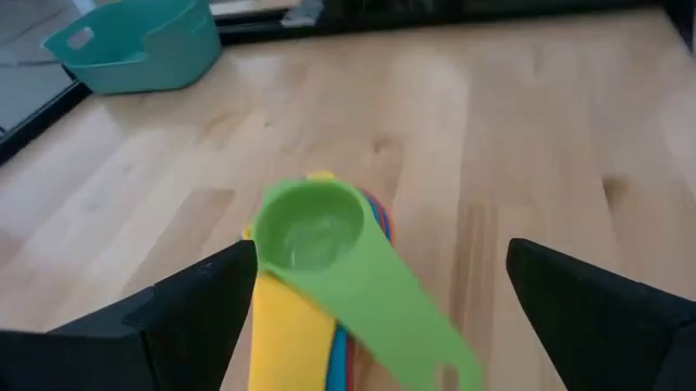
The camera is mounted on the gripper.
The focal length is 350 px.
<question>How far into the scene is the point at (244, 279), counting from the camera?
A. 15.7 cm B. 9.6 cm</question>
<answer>B. 9.6 cm</answer>
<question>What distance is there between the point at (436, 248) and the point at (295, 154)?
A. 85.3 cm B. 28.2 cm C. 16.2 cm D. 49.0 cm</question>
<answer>C. 16.2 cm</answer>
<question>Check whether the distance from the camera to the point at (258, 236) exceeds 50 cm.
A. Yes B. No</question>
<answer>B. No</answer>
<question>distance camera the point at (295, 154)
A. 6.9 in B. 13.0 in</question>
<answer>B. 13.0 in</answer>
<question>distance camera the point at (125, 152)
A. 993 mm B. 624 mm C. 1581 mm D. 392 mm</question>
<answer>D. 392 mm</answer>
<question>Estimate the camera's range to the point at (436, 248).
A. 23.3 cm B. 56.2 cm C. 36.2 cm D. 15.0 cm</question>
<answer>A. 23.3 cm</answer>
